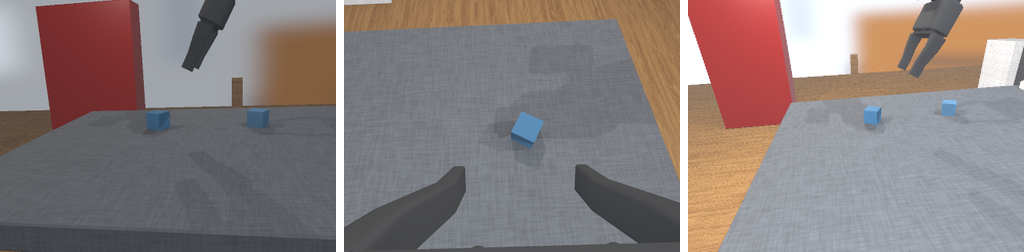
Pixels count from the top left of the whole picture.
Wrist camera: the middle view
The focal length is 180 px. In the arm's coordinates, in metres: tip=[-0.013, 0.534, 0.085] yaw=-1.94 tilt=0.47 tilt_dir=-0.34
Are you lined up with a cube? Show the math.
Cube: at (526, 129)
Spot straight below the gripper: (515, 184)
Gap right in the image: about 0.013 m
Gap up in the image: about 0.065 m
Image right, in the arm's axes = (cos(yaw), sin(yaw)) = (cos(-1.94), sin(-1.94)) = (-0.361, -0.933)
Image up, in the arm's axes = (-sin(yaw), cos(yaw)) = (0.933, -0.361)
Move = gap right * image right + gap up * image up = 0.013 * (-0.361, -0.933) + 0.065 * (0.933, -0.361) = (0.056, -0.036) m
Goal = tip + move = (-0.013, 0.534) + (0.056, -0.036) = (0.043, 0.498) m
Length of the move = sqrt(0.056^2 + (-0.036)^2) = 0.067 m
Lined up (within 0.02 m)? 0.067 >= 0.02, so no
